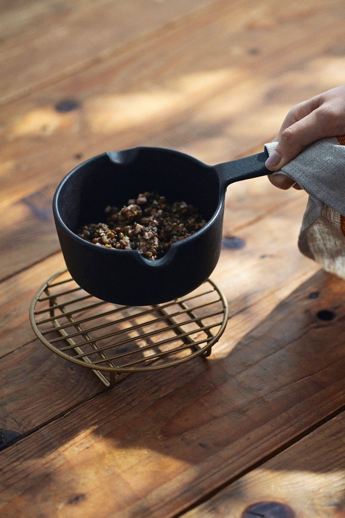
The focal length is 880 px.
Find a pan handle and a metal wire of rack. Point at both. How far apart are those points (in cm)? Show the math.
Pan handle: at (243, 168), depth ~ 80.1 cm
Metal wire of rack: at (126, 328), depth ~ 87.9 cm
Offset across the image ~ 18.8 cm
Depth offset = 87.9 - 80.1 = 7.8 cm
Distance = sqrt(offset across the image**2 + depth offset**2) = sqrt(18.8**2 + 7.8**2) = 20.4 cm
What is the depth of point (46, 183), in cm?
105.8
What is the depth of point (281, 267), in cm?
94.7
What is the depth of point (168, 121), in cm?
115.1
